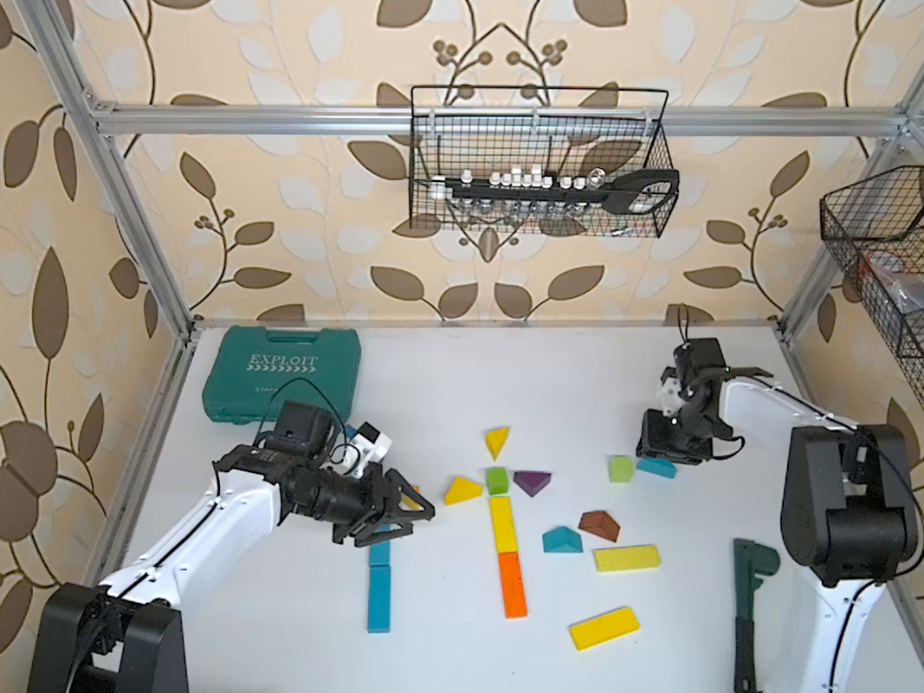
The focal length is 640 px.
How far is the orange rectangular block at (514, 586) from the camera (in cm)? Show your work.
True span ≈ 9.4 cm
Endpoints: (508, 552), (519, 621)
Span in the image = √((519 − 508)² + (621 − 552)²) = 70 px
Distance = focal length × true span ÷ span in the image = 640 × 9.4 ÷ 70 = 85.9 cm
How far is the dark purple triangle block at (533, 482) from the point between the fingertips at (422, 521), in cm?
24.3
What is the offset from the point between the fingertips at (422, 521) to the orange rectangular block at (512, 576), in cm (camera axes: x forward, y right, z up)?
9.8, 12.4, -9.8
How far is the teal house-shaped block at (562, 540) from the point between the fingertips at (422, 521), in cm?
23.5
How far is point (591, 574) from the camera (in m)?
0.92
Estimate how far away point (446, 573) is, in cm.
91.7
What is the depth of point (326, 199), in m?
1.06
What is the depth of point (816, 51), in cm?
87.4
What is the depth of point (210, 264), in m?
1.16
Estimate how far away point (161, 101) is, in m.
0.94
